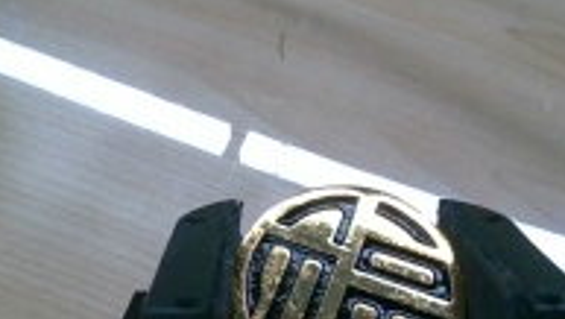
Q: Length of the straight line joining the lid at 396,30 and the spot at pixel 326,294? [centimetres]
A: ~14 centimetres.
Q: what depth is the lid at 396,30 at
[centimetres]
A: ~21 centimetres.
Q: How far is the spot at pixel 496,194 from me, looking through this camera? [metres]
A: ~0.18 metres.
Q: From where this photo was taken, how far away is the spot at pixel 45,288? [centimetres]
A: ~17 centimetres.
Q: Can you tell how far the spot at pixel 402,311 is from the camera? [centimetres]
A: ~9 centimetres.
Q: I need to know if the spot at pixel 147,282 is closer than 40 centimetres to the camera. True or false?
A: True.
